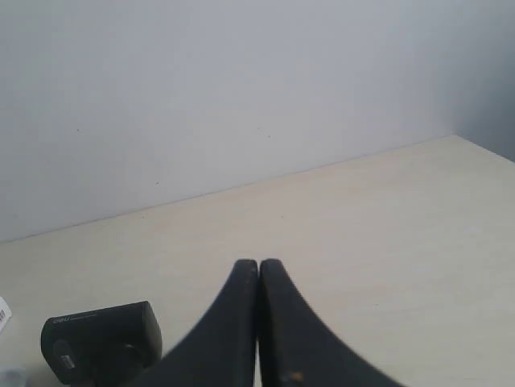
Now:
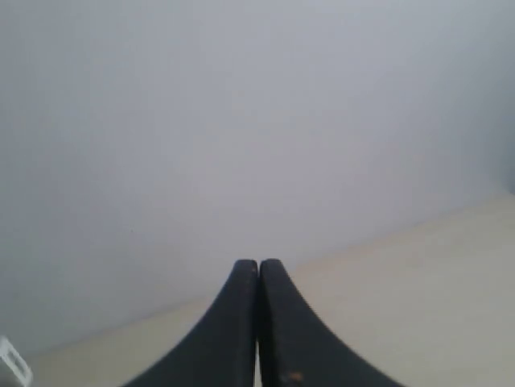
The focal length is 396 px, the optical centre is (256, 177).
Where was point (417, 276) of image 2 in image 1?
[354, 202]
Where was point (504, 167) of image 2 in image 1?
[452, 110]
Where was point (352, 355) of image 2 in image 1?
on the gripper
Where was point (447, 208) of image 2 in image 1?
[392, 144]
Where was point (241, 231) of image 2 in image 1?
[190, 143]
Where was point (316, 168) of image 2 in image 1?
[274, 87]
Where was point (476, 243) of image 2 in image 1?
[413, 177]
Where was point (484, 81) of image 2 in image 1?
[452, 20]
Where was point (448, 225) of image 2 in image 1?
[390, 159]
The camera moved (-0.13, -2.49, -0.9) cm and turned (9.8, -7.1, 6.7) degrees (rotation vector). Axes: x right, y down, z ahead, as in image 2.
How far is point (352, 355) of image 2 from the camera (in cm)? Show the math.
Match in image 1: it moves with the camera, so can't triangulate
Depth: about 7.0 cm
